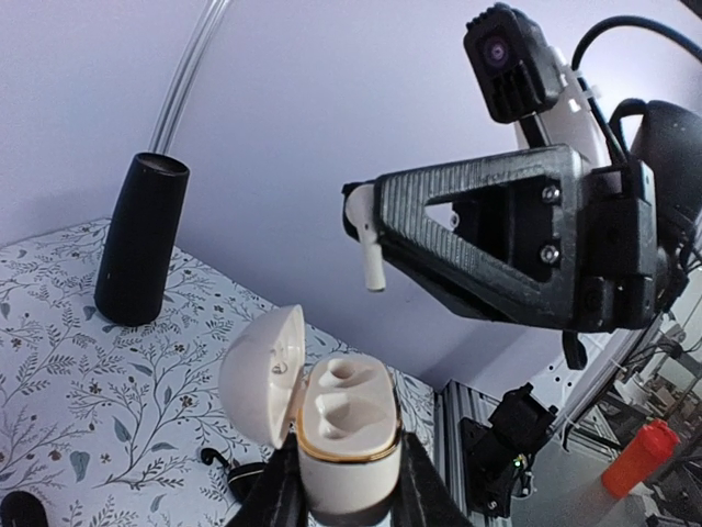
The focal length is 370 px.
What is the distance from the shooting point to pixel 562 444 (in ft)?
2.062

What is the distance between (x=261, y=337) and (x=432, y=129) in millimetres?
581

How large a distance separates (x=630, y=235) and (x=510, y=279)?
0.157 ft

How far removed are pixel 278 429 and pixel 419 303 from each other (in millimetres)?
616

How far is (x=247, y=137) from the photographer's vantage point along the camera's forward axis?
648mm

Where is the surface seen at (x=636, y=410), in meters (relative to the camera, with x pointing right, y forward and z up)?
(0.984, 0.939, -0.516)

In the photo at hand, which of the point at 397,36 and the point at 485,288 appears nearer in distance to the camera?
the point at 485,288

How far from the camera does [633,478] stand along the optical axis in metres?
0.495

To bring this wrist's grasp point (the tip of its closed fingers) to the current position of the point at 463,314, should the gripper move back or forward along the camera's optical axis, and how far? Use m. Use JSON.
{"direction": "forward", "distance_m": 0.055}

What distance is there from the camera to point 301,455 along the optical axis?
0.067 meters

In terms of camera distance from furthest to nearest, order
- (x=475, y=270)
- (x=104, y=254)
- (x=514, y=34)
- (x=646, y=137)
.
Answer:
(x=104, y=254)
(x=646, y=137)
(x=514, y=34)
(x=475, y=270)

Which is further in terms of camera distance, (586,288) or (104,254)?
(104,254)

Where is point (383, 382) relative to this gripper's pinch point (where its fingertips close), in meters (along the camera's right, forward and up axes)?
(0.008, -0.009, 0.023)

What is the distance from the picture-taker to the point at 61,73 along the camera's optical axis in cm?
37.2

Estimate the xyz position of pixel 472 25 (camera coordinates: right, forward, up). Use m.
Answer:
(0.059, 0.147, 0.110)

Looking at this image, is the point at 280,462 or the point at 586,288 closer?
the point at 280,462

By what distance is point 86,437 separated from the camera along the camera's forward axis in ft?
0.874

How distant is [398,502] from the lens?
76 millimetres

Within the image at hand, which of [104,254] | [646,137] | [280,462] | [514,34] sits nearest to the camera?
[280,462]

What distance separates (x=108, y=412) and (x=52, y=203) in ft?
1.244

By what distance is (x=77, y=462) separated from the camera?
239mm

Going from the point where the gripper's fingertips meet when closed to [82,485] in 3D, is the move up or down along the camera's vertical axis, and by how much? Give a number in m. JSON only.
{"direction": "down", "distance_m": 0.144}

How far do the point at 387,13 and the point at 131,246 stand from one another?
1.767 feet

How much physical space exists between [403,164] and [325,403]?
0.573 meters

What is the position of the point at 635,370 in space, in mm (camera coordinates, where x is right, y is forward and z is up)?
(1036, 1030, -404)

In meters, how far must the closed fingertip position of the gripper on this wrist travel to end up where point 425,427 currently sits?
0.497

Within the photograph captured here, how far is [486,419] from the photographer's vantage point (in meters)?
0.613
